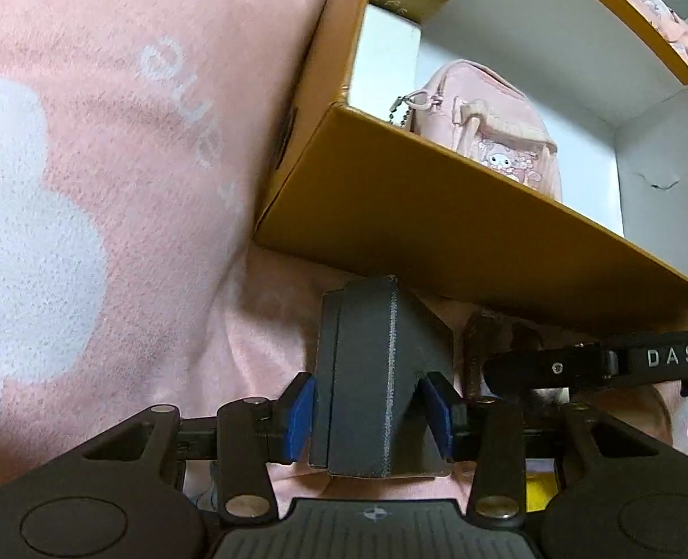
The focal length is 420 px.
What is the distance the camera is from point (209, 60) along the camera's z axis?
0.406ft

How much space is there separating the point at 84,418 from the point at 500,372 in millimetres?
182

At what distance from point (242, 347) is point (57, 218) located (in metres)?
0.100

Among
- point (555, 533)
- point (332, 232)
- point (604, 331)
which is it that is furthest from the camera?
point (604, 331)

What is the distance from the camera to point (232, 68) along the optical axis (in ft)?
0.444

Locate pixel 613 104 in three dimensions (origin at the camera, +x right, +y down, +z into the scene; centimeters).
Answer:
(24.2, -16.1, 30.5)

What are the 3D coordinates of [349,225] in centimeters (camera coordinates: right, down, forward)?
(0.2, -2.0, 15.6)

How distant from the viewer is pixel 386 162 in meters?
0.113

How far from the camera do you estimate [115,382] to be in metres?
0.089

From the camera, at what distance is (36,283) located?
0.073 metres

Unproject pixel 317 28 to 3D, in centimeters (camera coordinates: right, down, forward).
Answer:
(-1.5, -12.5, 18.6)

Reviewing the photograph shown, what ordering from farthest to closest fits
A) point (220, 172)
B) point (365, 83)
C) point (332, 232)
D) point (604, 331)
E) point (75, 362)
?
point (604, 331), point (365, 83), point (332, 232), point (220, 172), point (75, 362)

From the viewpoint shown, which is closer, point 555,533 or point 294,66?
point 555,533

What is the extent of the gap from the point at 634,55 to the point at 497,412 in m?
0.323

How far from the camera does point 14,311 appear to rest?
6.8cm

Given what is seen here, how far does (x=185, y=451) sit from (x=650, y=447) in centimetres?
10.2

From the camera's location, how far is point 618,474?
0.186 feet

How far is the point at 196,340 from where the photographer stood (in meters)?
0.123

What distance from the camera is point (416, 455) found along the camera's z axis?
5.50 inches

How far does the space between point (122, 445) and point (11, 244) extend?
50mm

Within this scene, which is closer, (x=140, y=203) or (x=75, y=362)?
(x=75, y=362)

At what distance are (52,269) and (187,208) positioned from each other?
0.047m

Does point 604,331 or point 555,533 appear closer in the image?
point 555,533
